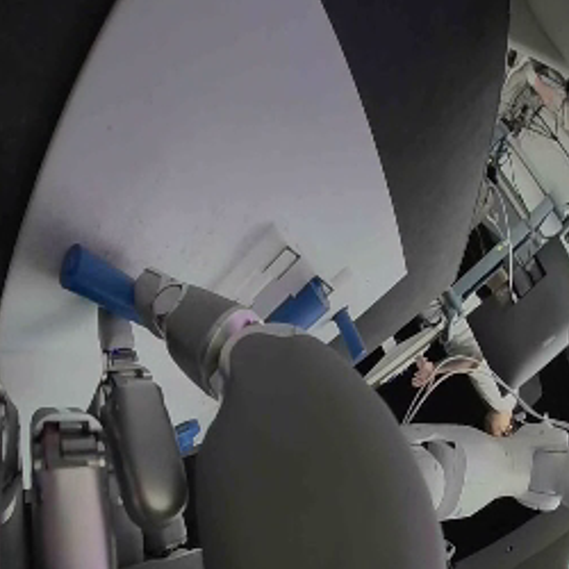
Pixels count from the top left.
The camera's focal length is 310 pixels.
(1) At which pixel can you see a peg, and how far away, in cm?
Solution: (89, 267), 9 centimetres
(2) From the camera, how far is the spot at (388, 126), in cm? Roughly is fine.
Solution: It's 17 centimetres away.
(3) Looking at this photo, is the spot at (294, 290) farther from the camera than the spot at (458, 319)? (Y/N)
Solution: N
